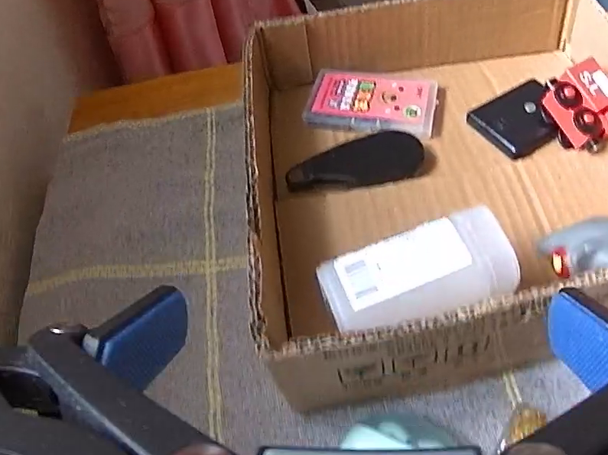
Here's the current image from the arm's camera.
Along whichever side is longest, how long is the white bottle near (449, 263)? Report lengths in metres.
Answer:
around 0.083 m
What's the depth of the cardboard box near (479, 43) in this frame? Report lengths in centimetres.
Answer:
around 42.8 cm
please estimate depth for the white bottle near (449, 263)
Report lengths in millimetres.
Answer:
around 238 mm
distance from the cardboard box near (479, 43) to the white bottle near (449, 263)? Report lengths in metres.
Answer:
around 0.237 m
